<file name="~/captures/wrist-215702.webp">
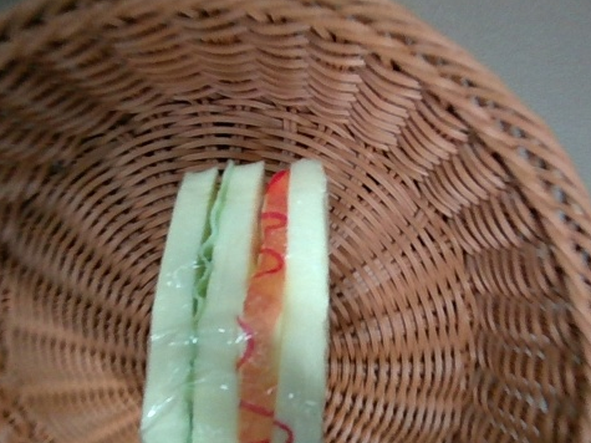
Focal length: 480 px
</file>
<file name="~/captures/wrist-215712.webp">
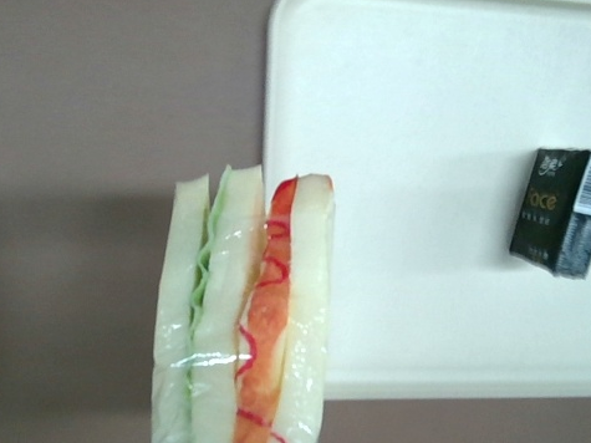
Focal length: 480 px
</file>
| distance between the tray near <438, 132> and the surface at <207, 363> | 10.1 inches |
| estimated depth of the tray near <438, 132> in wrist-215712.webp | 12.6 inches |
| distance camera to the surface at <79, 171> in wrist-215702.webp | 7.9 inches |
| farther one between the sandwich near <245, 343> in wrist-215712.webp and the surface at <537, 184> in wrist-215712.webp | The surface at <537, 184> in wrist-215712.webp |
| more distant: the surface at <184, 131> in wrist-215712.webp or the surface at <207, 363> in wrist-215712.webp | The surface at <184, 131> in wrist-215712.webp |
